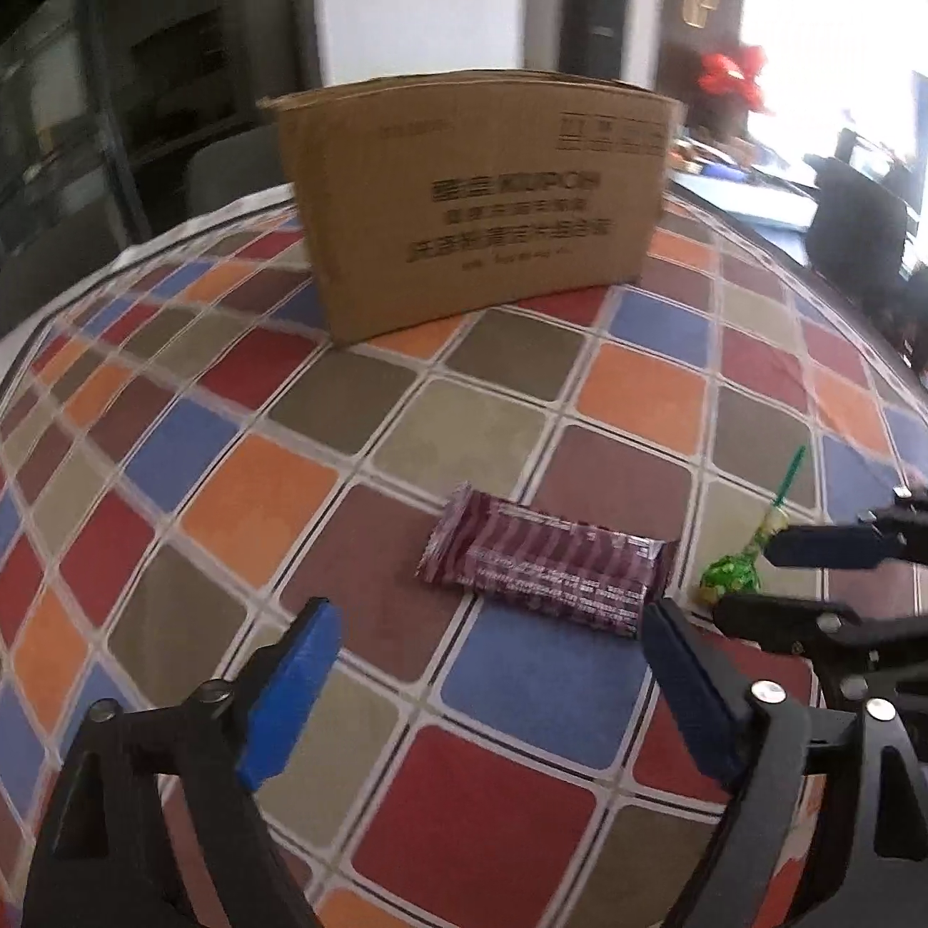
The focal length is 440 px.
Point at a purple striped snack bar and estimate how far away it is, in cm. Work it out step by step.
Location: (544, 570)
Opposite edges: (433, 530), (654, 593)
Apparent size = √((654 - 433)² + (593 - 530)²) = 230 px
Physical size ≈ 8.9 cm
Depth = focal length · physical size / apparent size = 440 · 8.9 / 230 = 17.0 cm
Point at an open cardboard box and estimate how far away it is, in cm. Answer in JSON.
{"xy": [475, 193], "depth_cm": 19.3}
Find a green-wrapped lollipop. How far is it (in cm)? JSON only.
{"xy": [732, 576], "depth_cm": 14.3}
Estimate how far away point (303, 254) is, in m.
0.329
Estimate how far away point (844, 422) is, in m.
0.219
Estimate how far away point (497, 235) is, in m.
0.221
